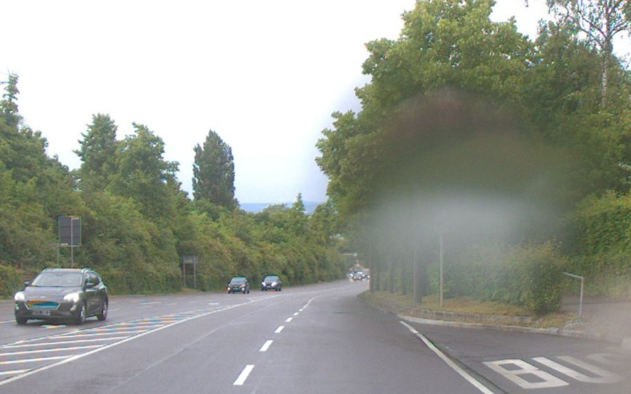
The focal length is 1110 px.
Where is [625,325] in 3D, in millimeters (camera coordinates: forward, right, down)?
(21738, 6159, 2416)

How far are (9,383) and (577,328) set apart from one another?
11860 millimetres

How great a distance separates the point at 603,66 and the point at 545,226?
6130mm

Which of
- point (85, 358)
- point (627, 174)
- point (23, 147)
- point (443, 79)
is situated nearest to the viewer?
point (85, 358)

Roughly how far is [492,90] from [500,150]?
1.77 metres

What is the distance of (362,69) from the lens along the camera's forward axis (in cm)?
3525

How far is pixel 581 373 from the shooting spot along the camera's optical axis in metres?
15.3

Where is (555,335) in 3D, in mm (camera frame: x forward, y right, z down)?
(22096, 4845, 2667)

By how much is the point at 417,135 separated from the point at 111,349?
16368mm

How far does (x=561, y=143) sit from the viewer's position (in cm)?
3875

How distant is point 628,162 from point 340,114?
10.8 metres

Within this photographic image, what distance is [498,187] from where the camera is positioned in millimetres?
34539

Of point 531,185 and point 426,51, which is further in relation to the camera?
point 531,185

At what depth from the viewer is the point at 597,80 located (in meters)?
41.3

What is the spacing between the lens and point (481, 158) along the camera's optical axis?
35003 mm

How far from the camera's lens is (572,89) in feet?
144

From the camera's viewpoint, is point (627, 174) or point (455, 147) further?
point (627, 174)

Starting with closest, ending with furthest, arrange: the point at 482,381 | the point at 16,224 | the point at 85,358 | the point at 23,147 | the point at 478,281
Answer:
the point at 482,381, the point at 85,358, the point at 478,281, the point at 16,224, the point at 23,147

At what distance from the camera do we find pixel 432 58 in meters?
35.7

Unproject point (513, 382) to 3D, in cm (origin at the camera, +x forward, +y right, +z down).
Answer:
(1478, 267, 239)

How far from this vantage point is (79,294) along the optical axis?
30.1 meters

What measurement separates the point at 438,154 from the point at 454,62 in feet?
12.7
